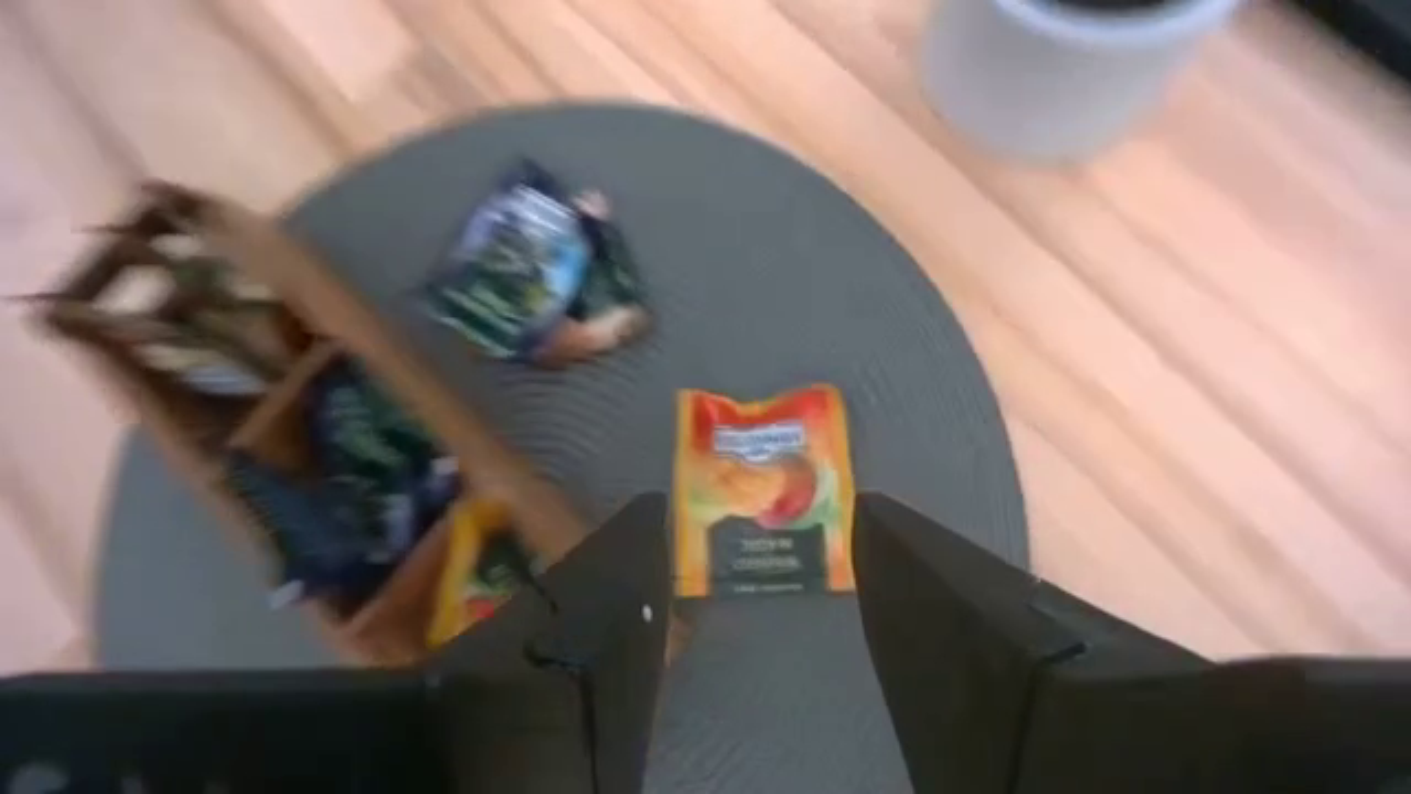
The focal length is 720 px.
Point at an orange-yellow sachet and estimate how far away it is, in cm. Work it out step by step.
Pixel: (761, 490)
Edge pixels: (759, 400), (766, 591)
Apparent size = √((766 − 759)² + (591 − 400)²) = 191 px
Real size ≈ 7.0 cm
Distance = focal length × real size / apparent size = 720 × 7.0 / 191 = 26.4 cm
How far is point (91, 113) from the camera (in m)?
0.342
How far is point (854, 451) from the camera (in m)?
0.265
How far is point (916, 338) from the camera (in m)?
0.269
